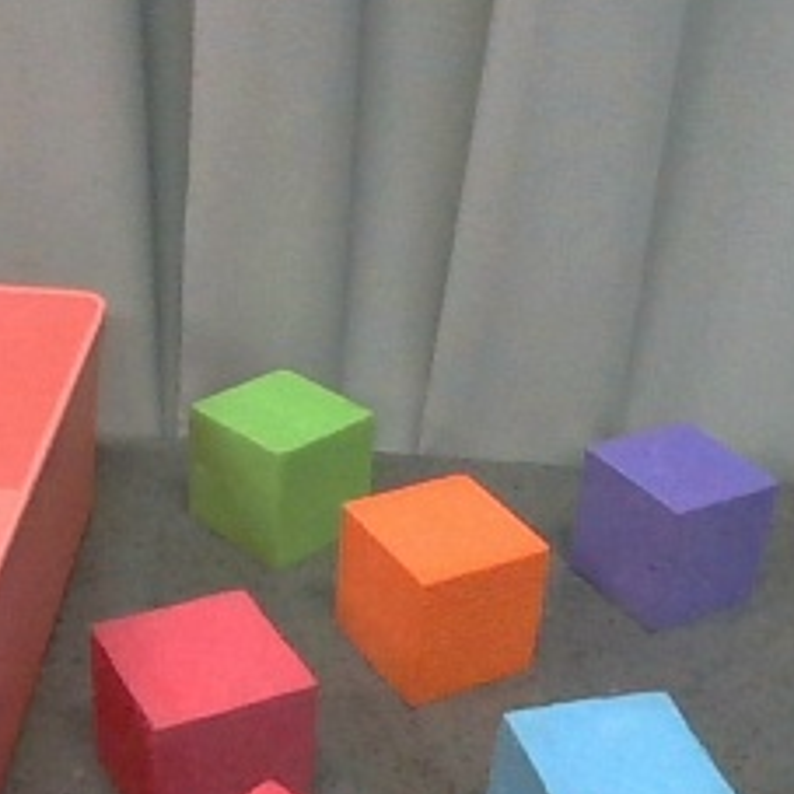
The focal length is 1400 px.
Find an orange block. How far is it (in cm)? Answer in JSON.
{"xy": [442, 578], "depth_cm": 52.6}
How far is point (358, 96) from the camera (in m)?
0.63
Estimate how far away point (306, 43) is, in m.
0.60
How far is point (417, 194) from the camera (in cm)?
66.7
